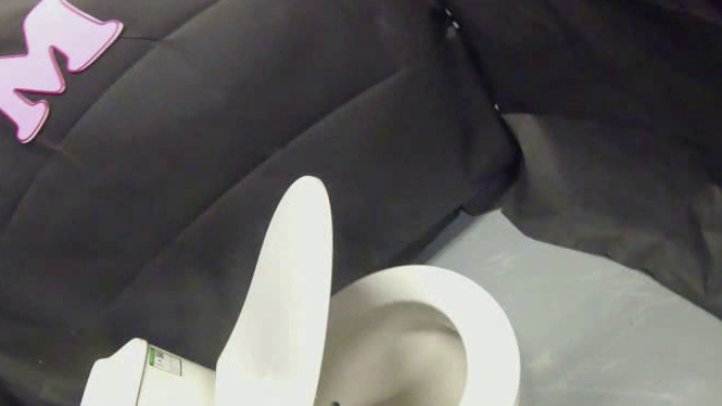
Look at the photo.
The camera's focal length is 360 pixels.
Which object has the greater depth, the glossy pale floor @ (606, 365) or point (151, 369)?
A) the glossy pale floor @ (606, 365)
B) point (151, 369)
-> A
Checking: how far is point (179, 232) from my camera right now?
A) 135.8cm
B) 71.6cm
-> B
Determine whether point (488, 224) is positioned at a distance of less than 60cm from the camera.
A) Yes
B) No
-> B
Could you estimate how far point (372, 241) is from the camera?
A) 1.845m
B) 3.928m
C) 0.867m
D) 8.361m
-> C
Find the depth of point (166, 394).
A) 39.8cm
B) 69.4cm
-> A
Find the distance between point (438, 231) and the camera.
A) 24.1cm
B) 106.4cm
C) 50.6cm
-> B
